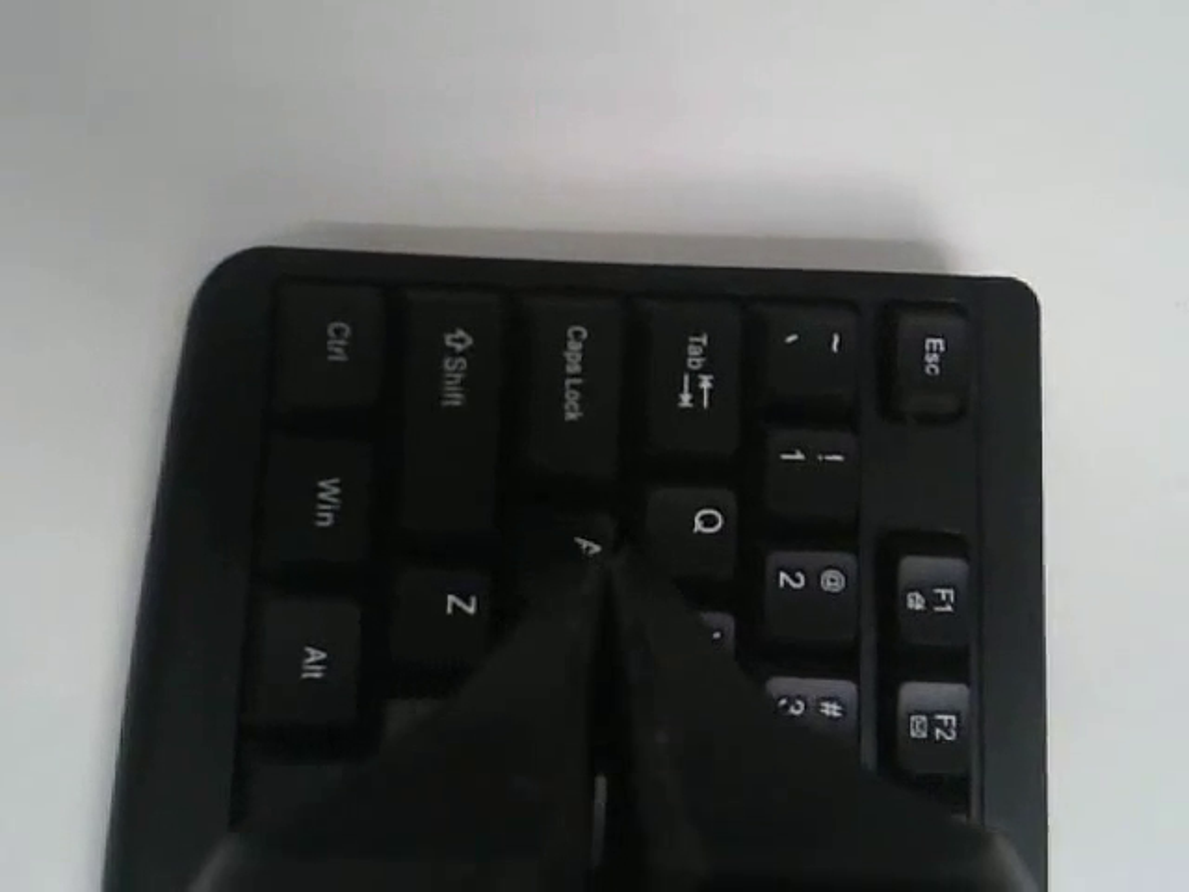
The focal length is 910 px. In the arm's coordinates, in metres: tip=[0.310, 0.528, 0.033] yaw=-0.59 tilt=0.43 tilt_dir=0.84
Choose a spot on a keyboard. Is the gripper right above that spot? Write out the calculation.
Keyboard: at (810, 441)
Spot straight below the gripper: (583, 618)
Offset right in the image ≈ 0.034 m
Offset up in the image ≈ 0.031 m
Image right, in the arm's axes = (cos(yaw), sin(yaw)) = (cos(-0.59), sin(-0.59)) = (0.831, -0.556)
Image up, in the arm's axes = (-sin(yaw), cos(yaw)) = (0.556, 0.831)
Move = offset right × image right + offset up × image up = 0.034 × (0.831, -0.556) + 0.031 × (0.556, 0.831) = (0.045, 0.007) m
Goal = tip + move = (0.310, 0.528) + (0.045, 0.007) = (0.355, 0.535) m
Length of the move = √(0.045² + 0.007²) = 0.046 m
Lined up (within 0.02 m)? 0.046 ≥ 0.02, so no
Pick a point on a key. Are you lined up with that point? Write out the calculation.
Key: at (452, 326)
Spot straight below the gripper: (583, 618)
Offset right in the image ≈ -0.023 m
Offset up in the image ≈ 0.048 m
Image right, in the arm's axes = (cos(yaw), sin(yaw)) = (cos(-0.59), sin(-0.59)) = (0.831, -0.556)
Image up, in the arm's axes = (-sin(yaw), cos(yaw)) = (0.556, 0.831)
Move = offset right × image right + offset up × image up = -0.023 × (0.831, -0.556) + 0.048 × (0.556, 0.831) = (0.008, 0.053) m
Goal = tip + move = (0.310, 0.528) + (0.008, 0.053) = (0.318, 0.581) m
Length of the move = √(0.008² + 0.053²) = 0.054 m
Lined up (within 0.02 m)? 0.054 ≥ 0.02, so no
